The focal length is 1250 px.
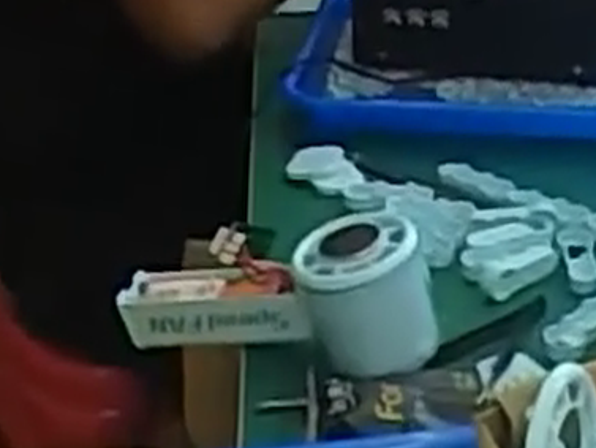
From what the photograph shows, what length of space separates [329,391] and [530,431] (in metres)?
0.14

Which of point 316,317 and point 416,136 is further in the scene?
point 416,136

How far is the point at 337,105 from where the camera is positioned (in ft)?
2.58

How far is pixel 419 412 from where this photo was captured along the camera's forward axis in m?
0.50

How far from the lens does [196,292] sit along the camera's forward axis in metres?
0.60

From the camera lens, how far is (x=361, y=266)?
0.54 meters

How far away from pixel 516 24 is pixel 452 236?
206mm

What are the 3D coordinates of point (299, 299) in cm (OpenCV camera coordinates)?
(0.1, 3.3, 56.0)

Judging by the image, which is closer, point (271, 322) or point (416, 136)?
point (271, 322)

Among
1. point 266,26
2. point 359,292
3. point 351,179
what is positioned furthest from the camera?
point 266,26

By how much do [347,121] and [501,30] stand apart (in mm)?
120

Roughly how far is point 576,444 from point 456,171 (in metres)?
0.32

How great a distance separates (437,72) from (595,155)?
136 millimetres

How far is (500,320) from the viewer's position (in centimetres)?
59.9

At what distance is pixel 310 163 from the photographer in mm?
736

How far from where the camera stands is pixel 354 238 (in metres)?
0.55

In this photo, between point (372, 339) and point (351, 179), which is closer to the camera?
point (372, 339)

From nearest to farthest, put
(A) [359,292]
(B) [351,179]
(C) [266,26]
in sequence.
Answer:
(A) [359,292], (B) [351,179], (C) [266,26]

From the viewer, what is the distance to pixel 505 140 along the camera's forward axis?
0.76m

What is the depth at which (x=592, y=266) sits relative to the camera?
0.63m

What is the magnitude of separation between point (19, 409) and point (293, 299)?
592 millimetres

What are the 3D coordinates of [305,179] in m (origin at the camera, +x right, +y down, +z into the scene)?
(0.005, -0.026, 0.738)

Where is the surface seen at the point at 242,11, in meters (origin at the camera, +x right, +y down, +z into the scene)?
(-0.043, -0.167, 0.995)
